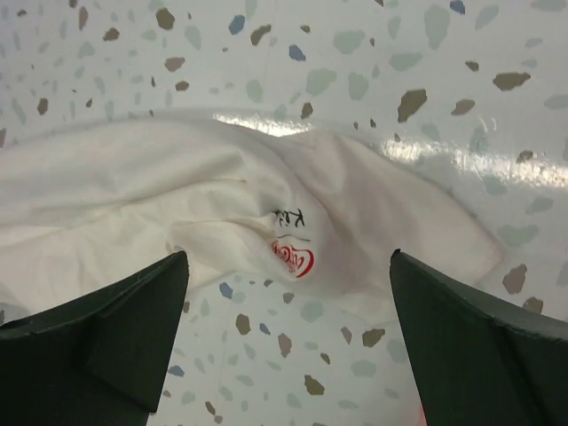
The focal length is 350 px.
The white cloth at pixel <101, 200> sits 0.219 m from the gripper's fingertips.
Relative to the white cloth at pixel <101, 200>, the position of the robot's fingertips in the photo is lower.
